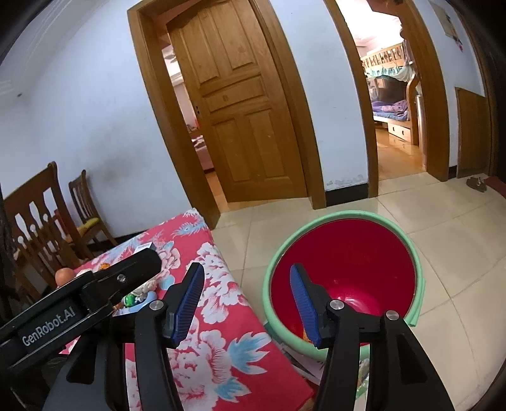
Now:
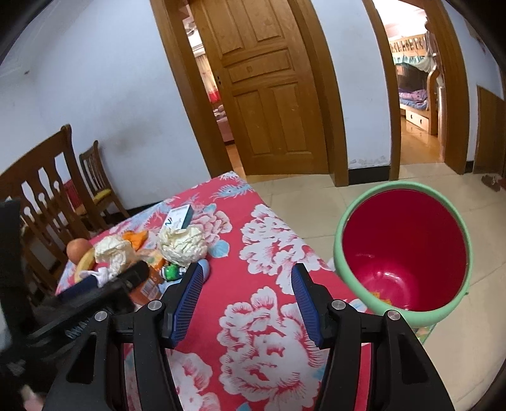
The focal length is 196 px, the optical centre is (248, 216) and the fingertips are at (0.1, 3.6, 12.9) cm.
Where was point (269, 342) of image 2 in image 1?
[187, 359]
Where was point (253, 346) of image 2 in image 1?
[176, 360]
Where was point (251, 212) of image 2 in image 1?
[198, 250]
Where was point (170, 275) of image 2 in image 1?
[128, 303]
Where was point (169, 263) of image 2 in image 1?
[129, 293]
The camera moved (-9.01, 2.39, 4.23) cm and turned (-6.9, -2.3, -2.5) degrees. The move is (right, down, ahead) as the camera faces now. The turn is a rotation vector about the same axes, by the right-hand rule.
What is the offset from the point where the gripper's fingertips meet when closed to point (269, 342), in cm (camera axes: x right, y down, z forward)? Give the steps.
Match in image 1: (187, 359)
Lens distortion: too large to triangulate
Depth ≈ 15.5 cm
Right of the camera ≈ 2.0 cm
Down from the camera ≈ 11.8 cm
Offset = (right, down, depth) - fingertips = (2.0, 11.8, 15.5) - (0.1, 3.6, 12.9) = (1.9, 8.2, 2.6) cm
Would the fingertips close on that exact spot? no
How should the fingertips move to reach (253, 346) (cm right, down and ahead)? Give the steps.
Match in image 1: (176, 360)
Lens distortion: too large to triangulate
Depth ≈ 15.5 cm
Right of the camera ≈ 0.5 cm
Down from the camera ≈ 12.2 cm
Offset = (right, down, depth) - fingertips = (0.5, 12.2, 15.5) - (0.1, 3.6, 12.9) = (0.4, 8.6, 2.6) cm
Would the fingertips close on that exact spot? no
